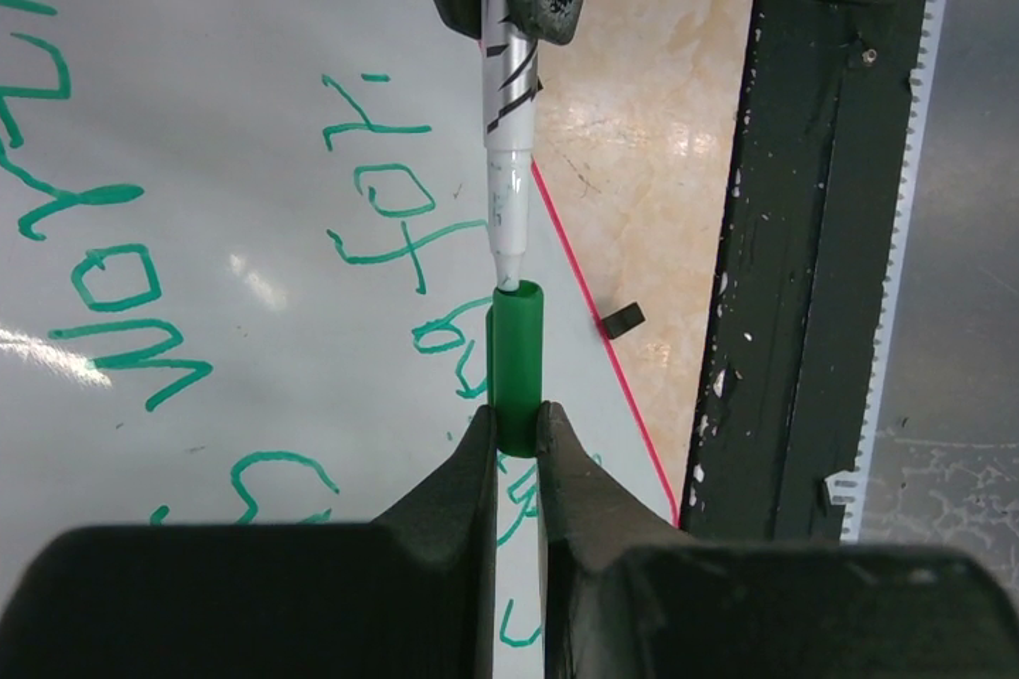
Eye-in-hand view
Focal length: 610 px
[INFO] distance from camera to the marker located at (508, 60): 0.109 meters
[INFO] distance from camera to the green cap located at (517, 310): 0.130 meters
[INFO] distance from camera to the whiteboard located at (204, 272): 0.191 meters
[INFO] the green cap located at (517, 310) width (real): 0.012 meters
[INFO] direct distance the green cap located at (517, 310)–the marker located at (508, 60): 0.049 meters
